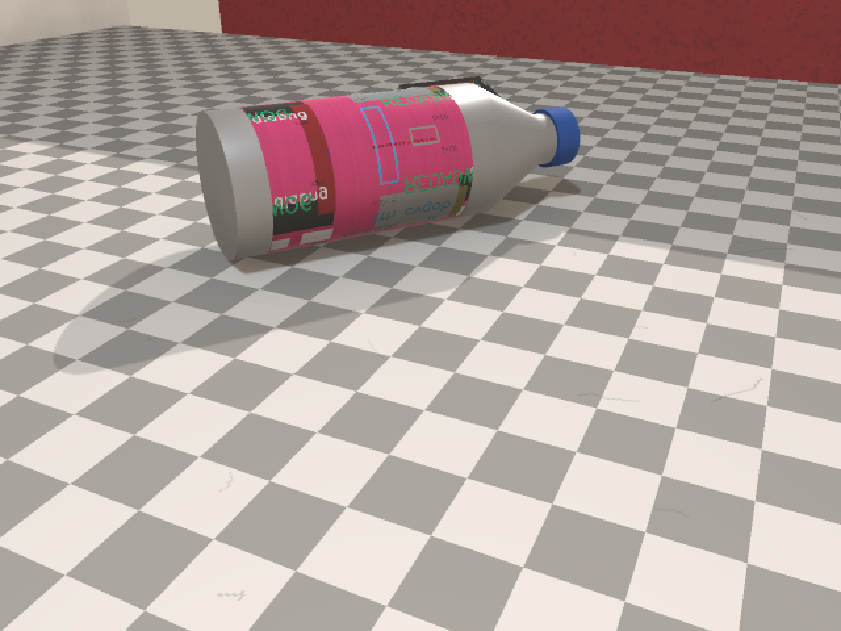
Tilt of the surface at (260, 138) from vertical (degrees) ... 50
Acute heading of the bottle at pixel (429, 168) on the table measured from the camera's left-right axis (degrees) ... 28
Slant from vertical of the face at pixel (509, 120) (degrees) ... 36
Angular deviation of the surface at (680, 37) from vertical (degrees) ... 0
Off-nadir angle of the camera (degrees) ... 62
